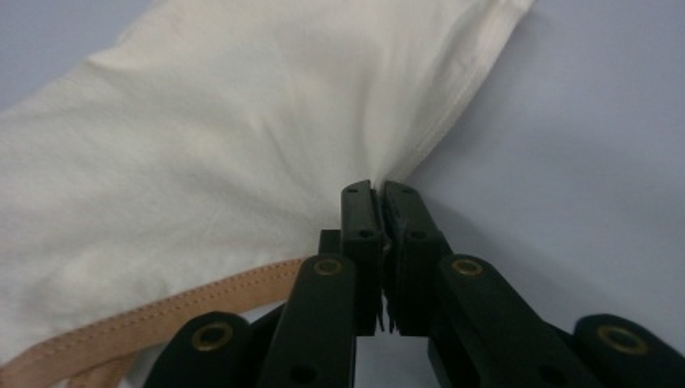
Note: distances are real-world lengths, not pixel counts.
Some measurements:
Can you estimate how far point 123,173 is from point 613,259? No need to be exact.

Roughly 17cm in a straight line.

depth from camera for point 663,257
No need to be exact.

It's roughly 10cm from the lens.

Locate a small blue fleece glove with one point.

I'd need a view that shows the small blue fleece glove, and this one doesn't.

What's the camera's distance to the bag at 243,122? No need to be exact.

About 13cm.

Find a strap and give the pixel.

146,322

